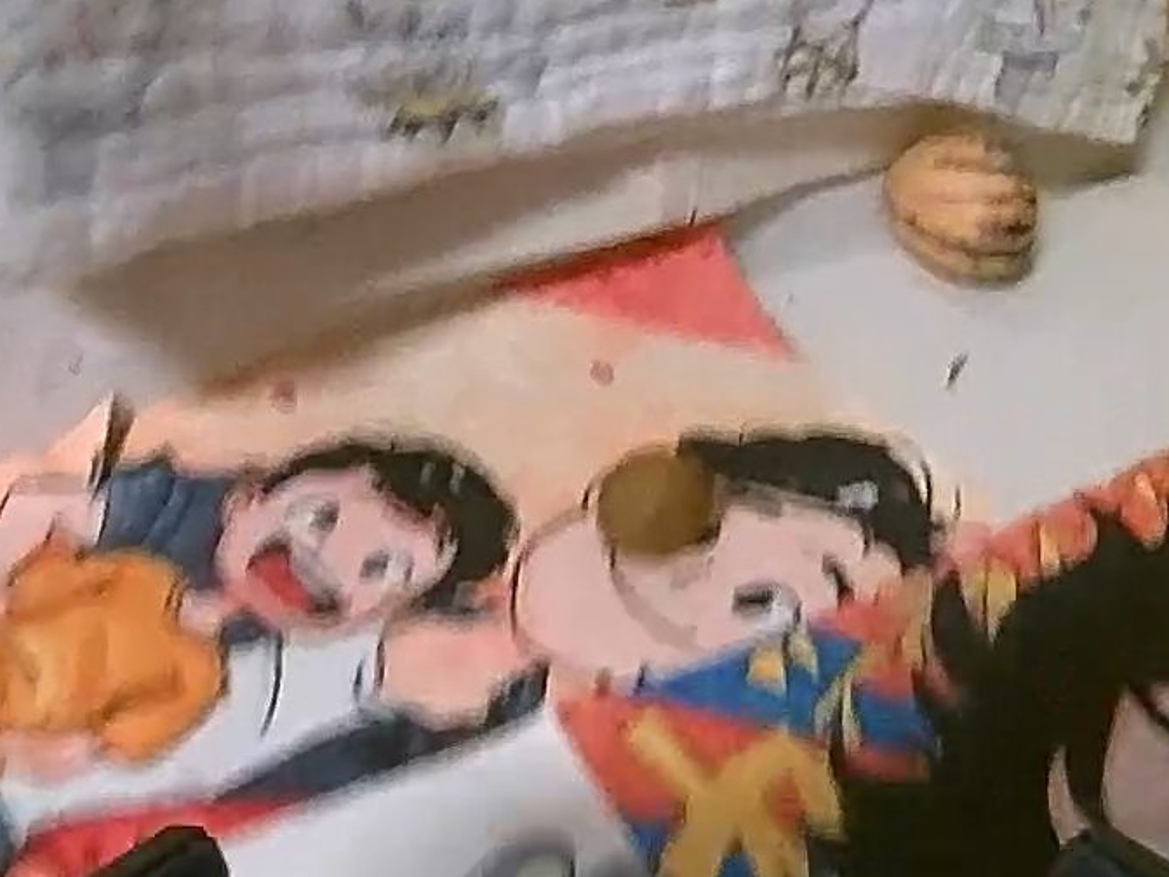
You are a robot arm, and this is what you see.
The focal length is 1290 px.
[request] Before the grasp: does the small brown fruit fit within a 0.01 m grip aperture?
[reply] nope
